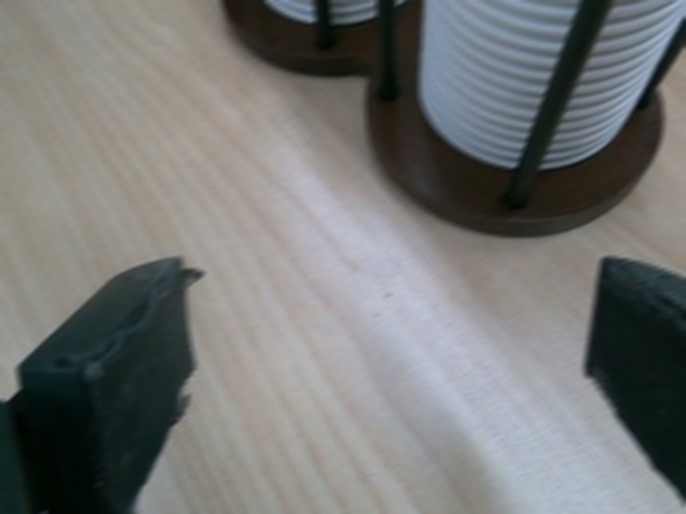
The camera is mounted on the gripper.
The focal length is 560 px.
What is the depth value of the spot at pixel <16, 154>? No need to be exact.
23cm from the camera.
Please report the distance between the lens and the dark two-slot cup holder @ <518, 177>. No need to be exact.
Roughly 17cm.
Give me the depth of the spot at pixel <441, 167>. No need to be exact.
19cm from the camera.
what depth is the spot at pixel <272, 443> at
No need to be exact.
Close to 17cm.
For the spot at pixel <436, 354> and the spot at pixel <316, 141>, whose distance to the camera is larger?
The spot at pixel <316, 141> is deeper.
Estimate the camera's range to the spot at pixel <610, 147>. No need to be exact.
Somewhere near 19cm.
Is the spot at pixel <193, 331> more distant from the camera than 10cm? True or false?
True
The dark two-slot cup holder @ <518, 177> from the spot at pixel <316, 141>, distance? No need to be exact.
Approximately 8cm.
